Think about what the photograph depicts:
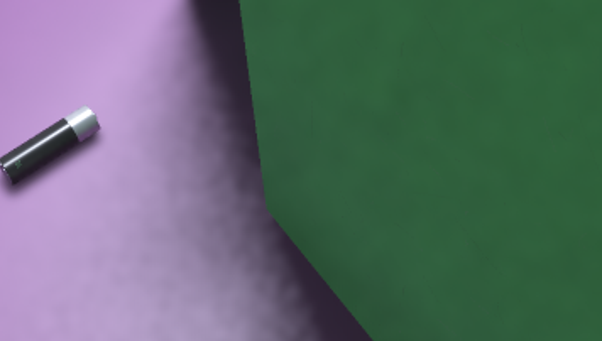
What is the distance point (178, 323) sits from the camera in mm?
907

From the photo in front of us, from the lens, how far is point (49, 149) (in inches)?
37.05

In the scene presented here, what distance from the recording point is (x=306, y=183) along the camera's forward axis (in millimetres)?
846

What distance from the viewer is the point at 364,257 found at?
834mm

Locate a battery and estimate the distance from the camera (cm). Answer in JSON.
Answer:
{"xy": [48, 144], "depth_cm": 94.1}

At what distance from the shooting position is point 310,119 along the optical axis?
78.9 cm

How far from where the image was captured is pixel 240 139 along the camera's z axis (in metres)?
0.953

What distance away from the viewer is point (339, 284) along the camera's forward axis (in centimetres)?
89.5
